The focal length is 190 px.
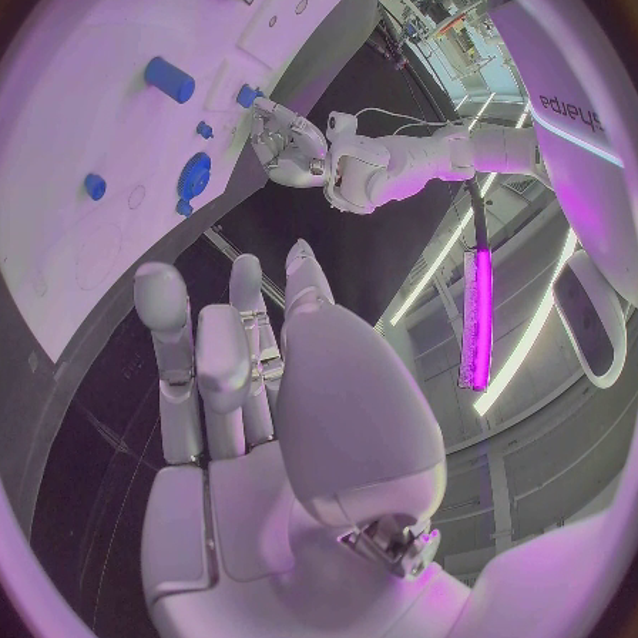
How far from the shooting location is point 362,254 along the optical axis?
126.5 cm

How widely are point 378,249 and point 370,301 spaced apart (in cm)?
33.7

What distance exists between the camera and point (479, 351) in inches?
19.86

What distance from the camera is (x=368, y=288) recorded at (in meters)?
1.410

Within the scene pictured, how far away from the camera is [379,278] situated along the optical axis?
139.1 centimetres

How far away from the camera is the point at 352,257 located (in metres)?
1.260

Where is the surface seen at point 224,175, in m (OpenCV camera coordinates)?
(-0.201, -0.250, 0.343)

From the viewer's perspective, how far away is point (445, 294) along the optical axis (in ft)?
7.426

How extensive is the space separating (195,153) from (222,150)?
0.080 m

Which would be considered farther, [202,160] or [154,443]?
[154,443]

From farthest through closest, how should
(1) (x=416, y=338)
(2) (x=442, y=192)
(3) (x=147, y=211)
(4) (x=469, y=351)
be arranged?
(1) (x=416, y=338), (2) (x=442, y=192), (4) (x=469, y=351), (3) (x=147, y=211)

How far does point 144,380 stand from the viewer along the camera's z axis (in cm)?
64.4

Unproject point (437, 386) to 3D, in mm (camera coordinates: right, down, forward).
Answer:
(1946, 871, 2750)

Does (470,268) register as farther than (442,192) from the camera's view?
No

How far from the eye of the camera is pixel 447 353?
2690 millimetres

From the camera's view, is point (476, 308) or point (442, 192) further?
point (442, 192)

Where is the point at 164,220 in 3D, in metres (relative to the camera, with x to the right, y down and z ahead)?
(-0.237, -0.125, 0.225)

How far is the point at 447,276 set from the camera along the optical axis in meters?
2.681

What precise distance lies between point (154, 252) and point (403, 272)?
150.5cm

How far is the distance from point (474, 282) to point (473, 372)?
0.243m

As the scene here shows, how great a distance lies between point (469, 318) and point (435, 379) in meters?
2.761

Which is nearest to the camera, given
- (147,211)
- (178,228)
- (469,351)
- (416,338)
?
(147,211)

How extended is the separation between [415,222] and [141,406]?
71.64 inches
